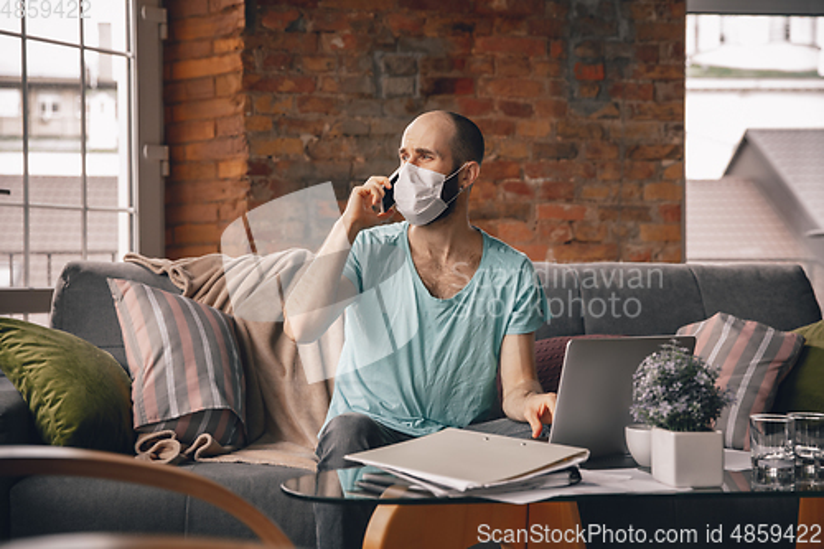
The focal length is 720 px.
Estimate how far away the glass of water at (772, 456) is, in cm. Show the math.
Opposite edges: (770, 413), (773, 489)
Actual size ≈ 11.3 cm
Size in pixels = √((773 − 770)² + (489 − 413)²) = 76 px
Depth = focal length × actual size ÷ size in pixels = 720 × 11.3 ÷ 76 = 107.1 cm
